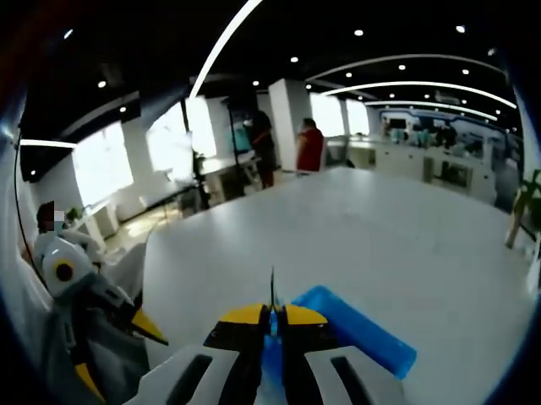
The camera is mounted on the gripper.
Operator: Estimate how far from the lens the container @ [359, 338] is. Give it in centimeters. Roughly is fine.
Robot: About 17 centimeters.
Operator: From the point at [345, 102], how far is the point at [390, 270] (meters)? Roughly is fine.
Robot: About 5.85 meters.
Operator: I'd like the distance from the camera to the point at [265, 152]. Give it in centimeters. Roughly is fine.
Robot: About 243 centimeters.
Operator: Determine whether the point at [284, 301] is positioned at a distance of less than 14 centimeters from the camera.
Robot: No.
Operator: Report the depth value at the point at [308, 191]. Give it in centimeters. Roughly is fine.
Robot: About 74 centimeters.
